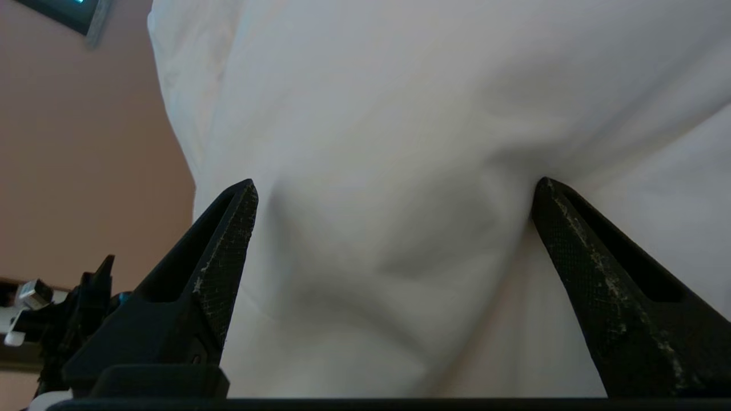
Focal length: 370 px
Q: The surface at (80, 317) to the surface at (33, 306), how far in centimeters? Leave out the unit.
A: 7.0
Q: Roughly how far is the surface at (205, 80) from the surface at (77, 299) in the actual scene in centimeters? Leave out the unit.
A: 47.2
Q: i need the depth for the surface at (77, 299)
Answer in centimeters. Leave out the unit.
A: 67.4
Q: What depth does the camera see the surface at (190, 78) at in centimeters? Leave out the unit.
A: 62.8
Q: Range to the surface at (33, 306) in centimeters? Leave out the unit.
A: 63.1
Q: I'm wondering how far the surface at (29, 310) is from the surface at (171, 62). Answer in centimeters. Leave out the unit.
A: 51.0
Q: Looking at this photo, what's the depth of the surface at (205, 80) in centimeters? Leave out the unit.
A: 60.2
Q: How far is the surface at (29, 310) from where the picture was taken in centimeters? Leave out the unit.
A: 64.1
